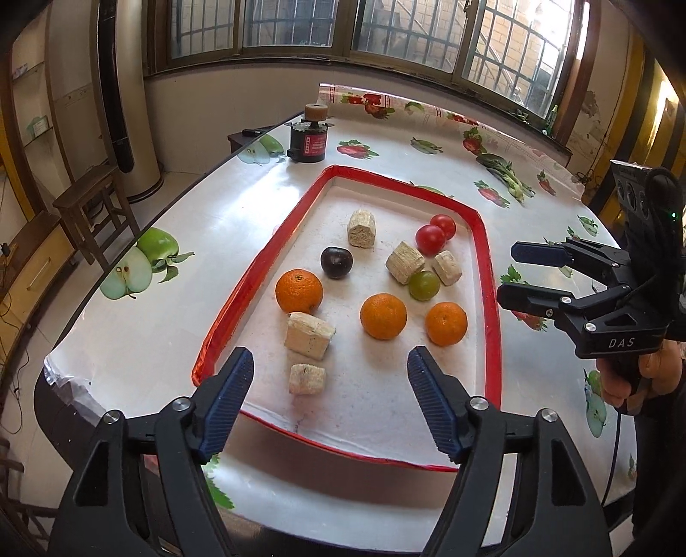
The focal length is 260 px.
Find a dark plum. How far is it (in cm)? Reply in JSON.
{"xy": [337, 262], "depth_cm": 22.0}
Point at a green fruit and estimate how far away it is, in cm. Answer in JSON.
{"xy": [423, 285], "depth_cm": 21.6}
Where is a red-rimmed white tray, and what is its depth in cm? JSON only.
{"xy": [482, 240], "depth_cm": 26.6}
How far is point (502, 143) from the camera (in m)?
0.528
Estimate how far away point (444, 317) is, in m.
0.187
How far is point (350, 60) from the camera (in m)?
1.013
